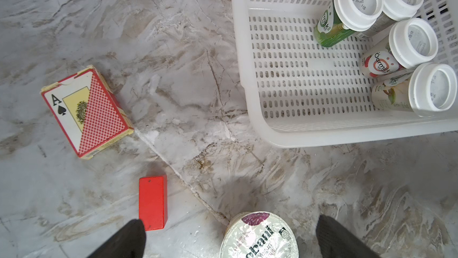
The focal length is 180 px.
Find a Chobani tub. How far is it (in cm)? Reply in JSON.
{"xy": [258, 247], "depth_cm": 20.4}
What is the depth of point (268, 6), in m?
0.30
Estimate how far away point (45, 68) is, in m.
0.24
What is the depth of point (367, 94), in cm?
32.3
